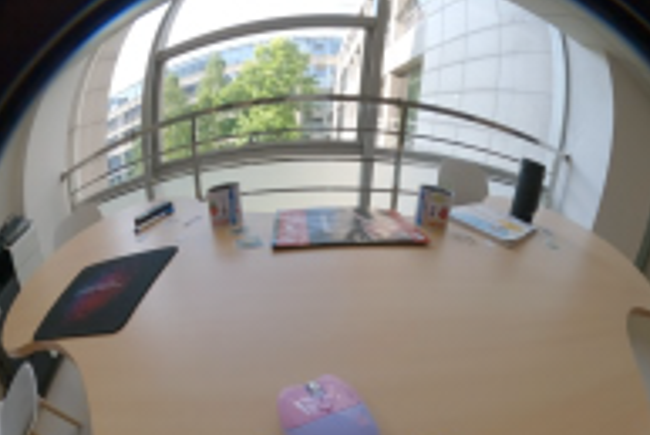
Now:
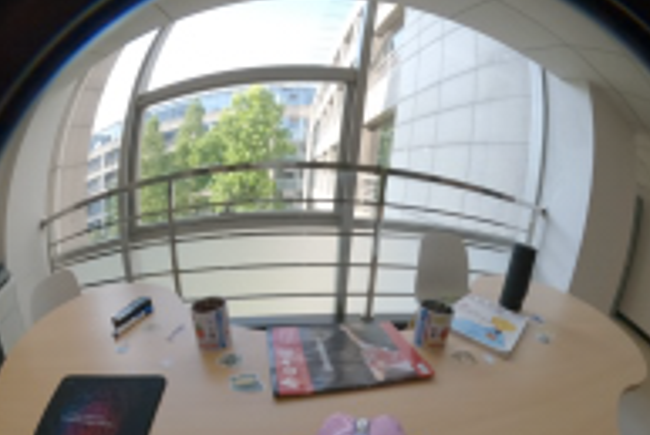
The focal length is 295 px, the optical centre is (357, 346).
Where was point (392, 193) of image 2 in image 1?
[414, 126]
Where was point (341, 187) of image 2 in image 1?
[362, 118]
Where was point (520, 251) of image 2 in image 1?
[529, 165]
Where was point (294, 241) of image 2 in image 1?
[316, 167]
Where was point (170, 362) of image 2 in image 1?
[184, 237]
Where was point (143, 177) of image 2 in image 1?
[165, 119]
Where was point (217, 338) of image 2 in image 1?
[228, 214]
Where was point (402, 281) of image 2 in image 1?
hidden
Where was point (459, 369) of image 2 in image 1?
[457, 244]
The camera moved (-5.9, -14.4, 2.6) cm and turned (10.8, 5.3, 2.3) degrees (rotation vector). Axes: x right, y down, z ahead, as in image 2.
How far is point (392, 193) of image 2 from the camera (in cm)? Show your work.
Same point in image 1: (414, 126)
Lens distortion: too large to triangulate
Depth by eye ~ 167.9 cm
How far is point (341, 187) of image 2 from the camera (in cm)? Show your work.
Same point in image 1: (362, 118)
Lens distortion: too large to triangulate
Depth by eye ~ 161.1 cm
